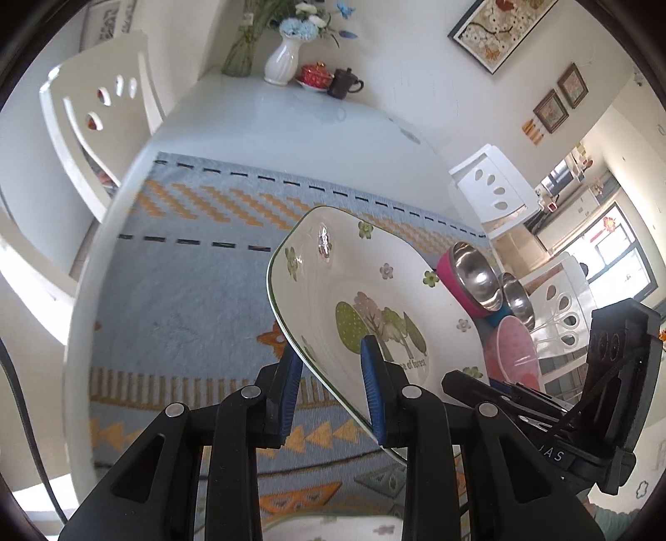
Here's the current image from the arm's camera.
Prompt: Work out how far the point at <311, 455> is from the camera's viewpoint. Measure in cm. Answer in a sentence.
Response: The point at <311, 455> sits about 19 centimetres away.

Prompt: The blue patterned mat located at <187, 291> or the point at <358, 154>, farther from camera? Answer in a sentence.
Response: The farther one is the point at <358, 154>.

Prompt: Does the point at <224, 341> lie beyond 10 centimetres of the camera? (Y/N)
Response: Y

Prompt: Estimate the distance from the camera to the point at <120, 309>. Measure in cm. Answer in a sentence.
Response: Its depth is about 17 centimetres.

